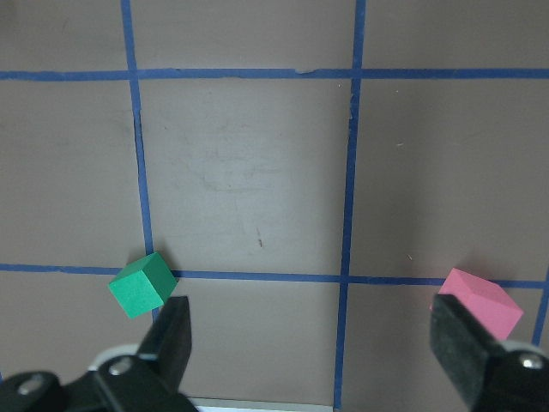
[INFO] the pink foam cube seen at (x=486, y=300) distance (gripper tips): 334mm
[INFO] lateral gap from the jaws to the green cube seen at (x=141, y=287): left 174mm
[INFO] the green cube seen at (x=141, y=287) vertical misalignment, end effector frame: down 113mm
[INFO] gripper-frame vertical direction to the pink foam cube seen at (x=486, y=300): down
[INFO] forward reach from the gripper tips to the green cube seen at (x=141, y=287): 269mm
